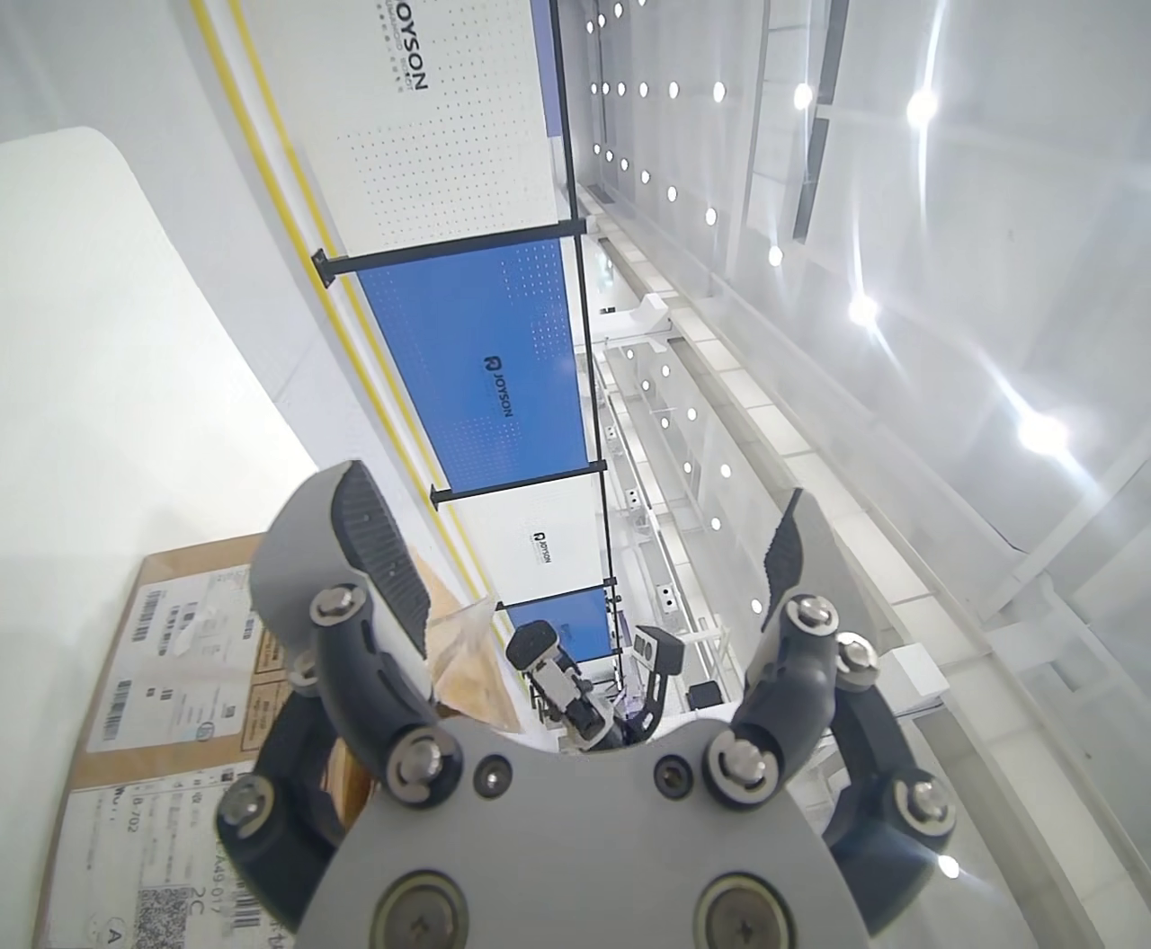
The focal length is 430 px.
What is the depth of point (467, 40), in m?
1.43
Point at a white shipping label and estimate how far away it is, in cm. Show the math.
Location: (190, 637)
Edge pixels: (162, 743), (197, 574)
Size in the image = sqrt((197 - 162)^2 + (743 - 574)^2) = 173 px
True size ≈ 9.7 cm
Distance = focal length * true size / size in the image = 430 * 9.7 / 173 = 24.1 cm
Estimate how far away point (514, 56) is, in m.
1.48
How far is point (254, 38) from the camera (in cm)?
133.5
